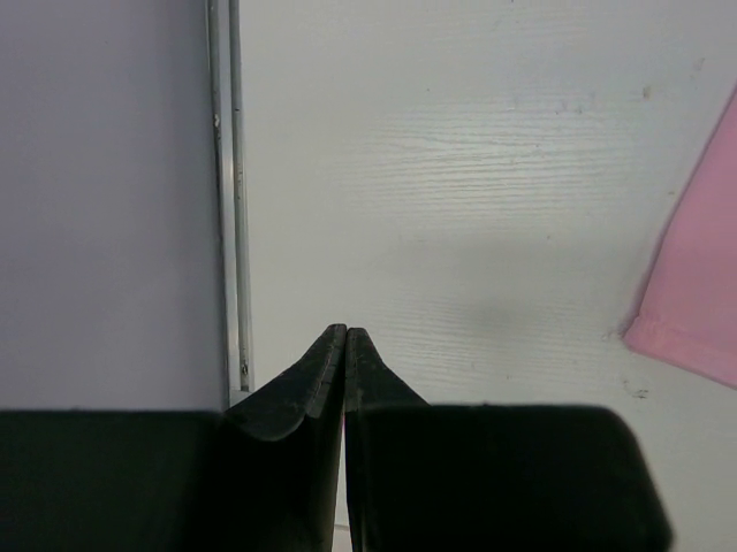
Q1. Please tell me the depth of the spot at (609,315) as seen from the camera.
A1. The camera is 11.5 in from the spot at (609,315).

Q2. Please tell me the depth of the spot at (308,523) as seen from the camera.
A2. The camera is 2.6 in from the spot at (308,523).

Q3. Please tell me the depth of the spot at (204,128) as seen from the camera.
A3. The camera is 14.6 in from the spot at (204,128).

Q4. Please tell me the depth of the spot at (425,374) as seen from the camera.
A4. The camera is 13.2 in from the spot at (425,374).

